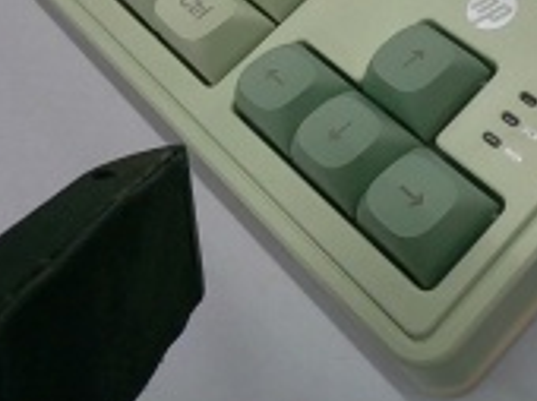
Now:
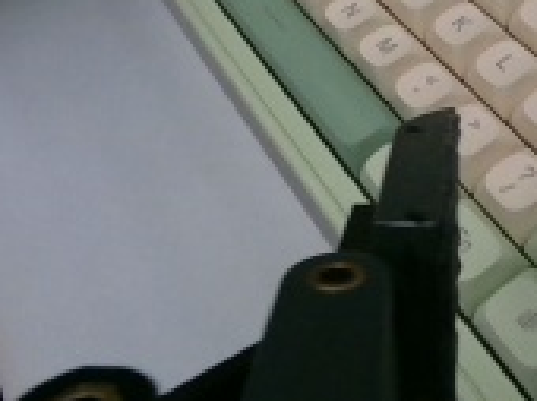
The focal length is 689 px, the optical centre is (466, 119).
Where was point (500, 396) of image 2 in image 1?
[117, 23]
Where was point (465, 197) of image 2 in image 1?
out of view
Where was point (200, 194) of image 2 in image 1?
out of view
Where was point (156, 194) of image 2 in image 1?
out of view
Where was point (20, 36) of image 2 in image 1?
out of view
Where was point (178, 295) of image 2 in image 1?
out of view
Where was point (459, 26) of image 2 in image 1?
out of view
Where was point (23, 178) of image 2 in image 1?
out of view
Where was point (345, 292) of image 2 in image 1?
on the gripper
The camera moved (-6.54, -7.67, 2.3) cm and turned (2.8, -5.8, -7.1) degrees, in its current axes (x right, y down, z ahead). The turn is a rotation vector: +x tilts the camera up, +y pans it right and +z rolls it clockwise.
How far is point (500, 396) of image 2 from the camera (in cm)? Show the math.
Match in image 1: (117, 23)
Lens distortion: small
With the camera's turn undone = (117, 23) rotated by (-2.8, 5.8, 7.1) degrees = (214, 24)
Shift in y = 24 - 396 = -372 px
Pixels from centre = 24 - 119 = -95 px
Depth = (focal length * move down - pixels from centre * move ahead) / shift = (689 * (-7.67) - (-95) * 2.3) / (-372) = (-5284.63 - (-218.5)) / (-372) = -5066.13 / (-372) = 13.6 cm
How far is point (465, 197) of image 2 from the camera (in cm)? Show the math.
Match in image 1: out of view, so can't triangulate
Depth by eye ≈ 16.0 cm
